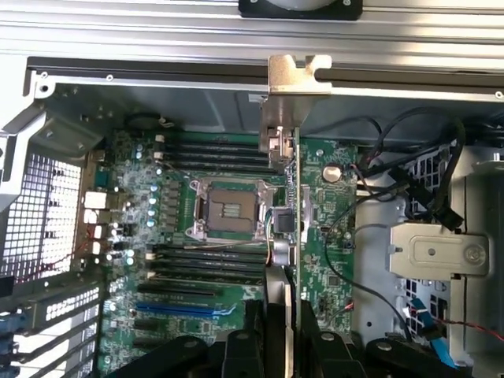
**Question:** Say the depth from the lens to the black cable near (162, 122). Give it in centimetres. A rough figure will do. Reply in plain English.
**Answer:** Somewhere near 35 centimeters.

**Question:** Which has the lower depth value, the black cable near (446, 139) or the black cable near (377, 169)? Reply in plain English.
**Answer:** The black cable near (446, 139) is closest.

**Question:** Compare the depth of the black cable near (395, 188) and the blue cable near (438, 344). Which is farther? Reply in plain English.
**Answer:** The black cable is the farther one.

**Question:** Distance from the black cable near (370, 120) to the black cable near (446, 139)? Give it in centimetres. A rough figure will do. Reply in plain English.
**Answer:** Close to 9 centimeters.

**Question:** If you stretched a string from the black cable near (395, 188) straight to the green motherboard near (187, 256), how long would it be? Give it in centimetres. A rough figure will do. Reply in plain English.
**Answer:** About 23 centimeters.

